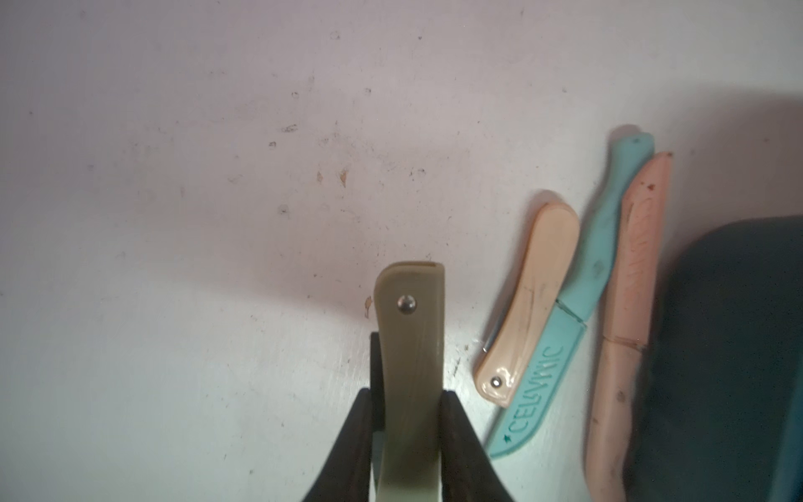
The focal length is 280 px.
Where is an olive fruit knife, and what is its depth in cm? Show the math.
Position in the image: (410, 331)
Edges: (383, 381), (442, 381)
Apparent size = 442 - 383 = 59 px
True size ≈ 1.8 cm
Depth = focal length × true size / apparent size = 280 × 1.8 / 59 = 8.5 cm
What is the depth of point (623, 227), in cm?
12.9
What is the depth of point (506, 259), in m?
0.143
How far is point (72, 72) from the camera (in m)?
0.139
